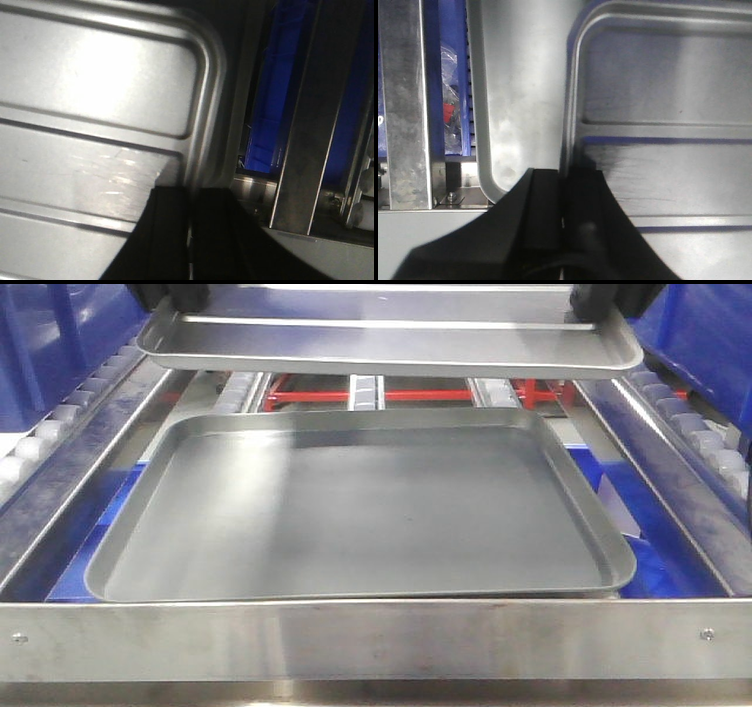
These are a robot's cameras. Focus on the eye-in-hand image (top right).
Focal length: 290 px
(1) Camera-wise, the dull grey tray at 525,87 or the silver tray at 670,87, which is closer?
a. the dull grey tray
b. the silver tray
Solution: b. the silver tray
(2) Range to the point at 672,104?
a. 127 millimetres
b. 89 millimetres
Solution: a. 127 millimetres
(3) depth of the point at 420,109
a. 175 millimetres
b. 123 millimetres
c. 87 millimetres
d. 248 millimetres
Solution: d. 248 millimetres
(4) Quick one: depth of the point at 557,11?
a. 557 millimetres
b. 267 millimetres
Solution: b. 267 millimetres
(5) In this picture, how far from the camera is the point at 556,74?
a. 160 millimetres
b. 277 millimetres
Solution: b. 277 millimetres
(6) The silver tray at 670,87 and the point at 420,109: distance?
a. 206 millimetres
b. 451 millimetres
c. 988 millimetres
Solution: a. 206 millimetres
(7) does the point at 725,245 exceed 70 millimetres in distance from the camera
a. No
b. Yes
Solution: b. Yes
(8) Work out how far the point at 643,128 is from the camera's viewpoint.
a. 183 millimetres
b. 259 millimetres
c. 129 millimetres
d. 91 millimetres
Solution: c. 129 millimetres
